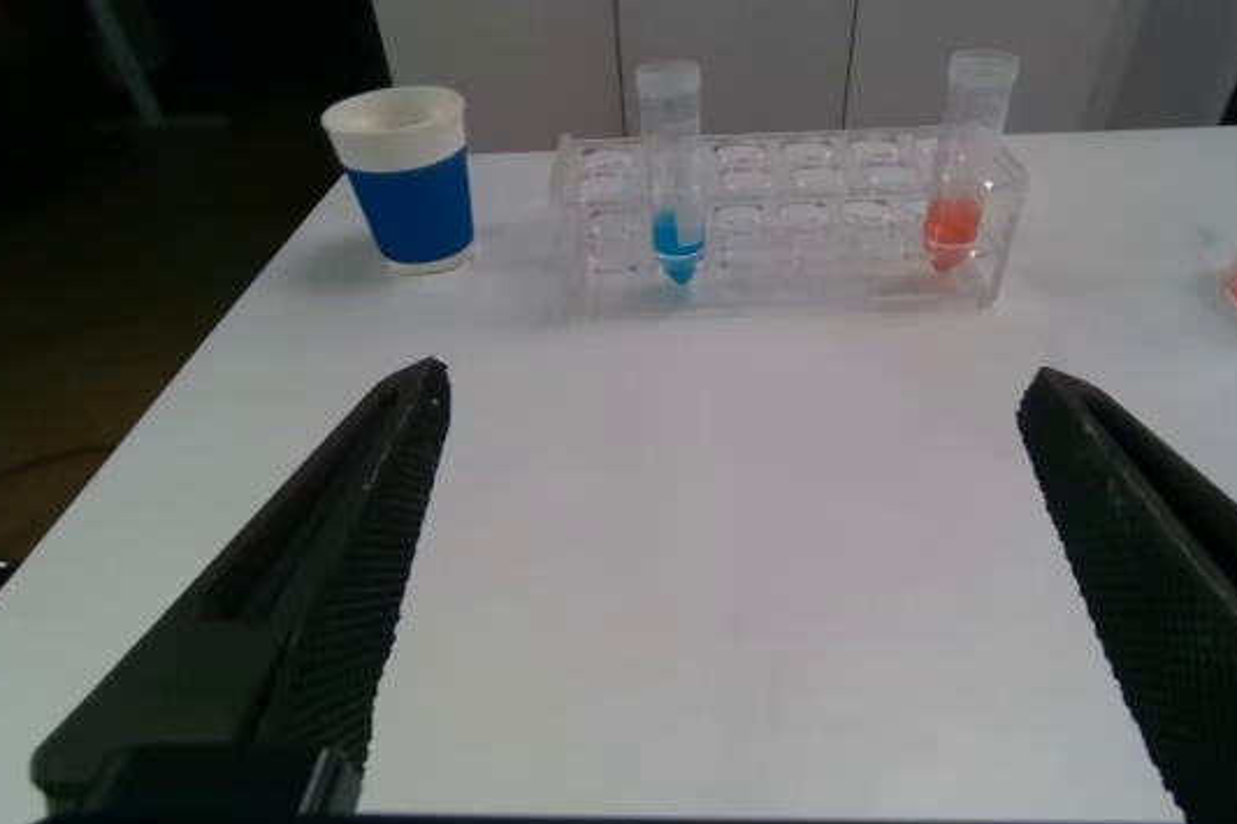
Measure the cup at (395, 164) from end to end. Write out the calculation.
True size ≈ 10.9 cm
Edges: (390, 90), (404, 273)
Size in pixels = √((404 − 390)² + (273 − 90)²) = 184 px
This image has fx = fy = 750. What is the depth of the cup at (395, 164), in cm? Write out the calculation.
Distance from the camera = focal length × true size / size in pixels = 750 × 10.9 / 184 = 44.4 cm
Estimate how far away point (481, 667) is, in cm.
26.1
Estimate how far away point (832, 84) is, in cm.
129.4
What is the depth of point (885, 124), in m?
1.292
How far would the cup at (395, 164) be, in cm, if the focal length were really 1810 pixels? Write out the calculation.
Distance from the camera = focal length × true size / size in pixels = 1810 × 10.9 / 184 = 107.2 cm
